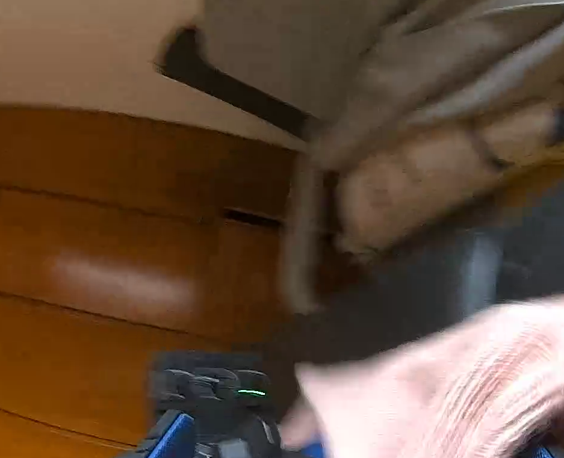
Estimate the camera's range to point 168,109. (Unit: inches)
53 in
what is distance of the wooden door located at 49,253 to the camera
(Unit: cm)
112 cm
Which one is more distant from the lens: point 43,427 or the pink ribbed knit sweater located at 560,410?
point 43,427
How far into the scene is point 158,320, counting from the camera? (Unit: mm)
1151 mm
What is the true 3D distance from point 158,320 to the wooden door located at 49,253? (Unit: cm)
47 cm
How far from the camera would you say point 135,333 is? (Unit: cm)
111 cm
